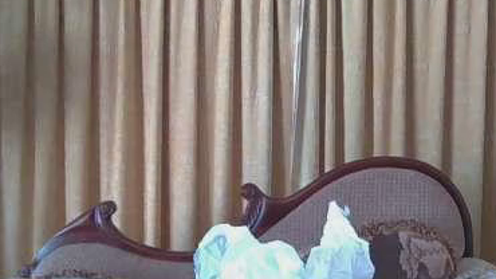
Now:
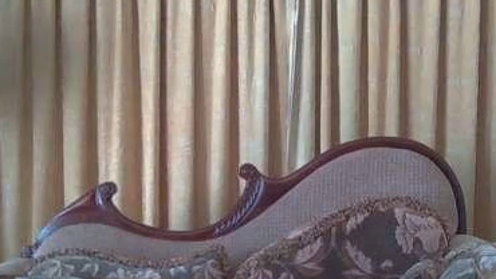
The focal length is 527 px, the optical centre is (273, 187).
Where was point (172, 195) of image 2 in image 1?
[174, 213]
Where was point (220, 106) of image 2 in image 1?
[223, 123]
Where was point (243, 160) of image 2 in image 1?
[245, 178]
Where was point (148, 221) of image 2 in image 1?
[149, 241]
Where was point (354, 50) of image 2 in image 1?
[359, 66]
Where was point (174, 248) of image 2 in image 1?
[174, 270]
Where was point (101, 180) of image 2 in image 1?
[102, 197]
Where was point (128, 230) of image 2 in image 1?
[127, 250]
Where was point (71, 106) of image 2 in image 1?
[73, 122]
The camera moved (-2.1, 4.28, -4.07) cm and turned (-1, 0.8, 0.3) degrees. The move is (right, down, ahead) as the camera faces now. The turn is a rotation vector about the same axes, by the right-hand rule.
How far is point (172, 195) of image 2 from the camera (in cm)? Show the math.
In image 1: (174, 213)
Lens distortion: small
Without the rotation = (174, 213) rotated by (1, -0.8, -0.3) degrees = (167, 204)
Disparity in y = 204 - 195 = 9 px, too small to triangulate
Depth ≈ 259.8 cm
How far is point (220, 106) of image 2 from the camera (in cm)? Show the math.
In image 1: (223, 123)
Lens distortion: small
Without the rotation = (223, 123) rotated by (1, -0.8, -0.3) degrees = (215, 114)
Disparity in y = 114 - 106 = 8 px, too small to triangulate
Depth ≈ 254.7 cm
